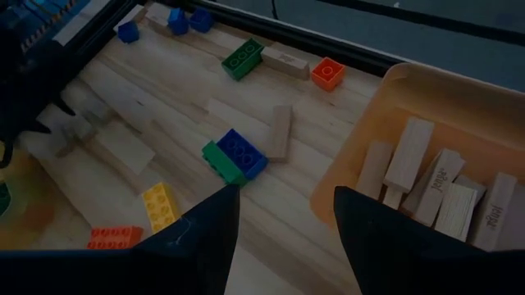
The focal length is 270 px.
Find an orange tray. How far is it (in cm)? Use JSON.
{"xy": [474, 110], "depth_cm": 27.7}
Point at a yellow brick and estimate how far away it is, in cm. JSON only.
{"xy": [157, 197], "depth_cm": 34.0}
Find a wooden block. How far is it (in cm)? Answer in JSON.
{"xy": [399, 177], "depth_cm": 25.4}
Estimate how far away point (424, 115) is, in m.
0.310
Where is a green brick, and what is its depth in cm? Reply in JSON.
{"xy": [241, 61], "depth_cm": 40.4}
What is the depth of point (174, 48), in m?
0.490
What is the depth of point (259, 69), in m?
0.412
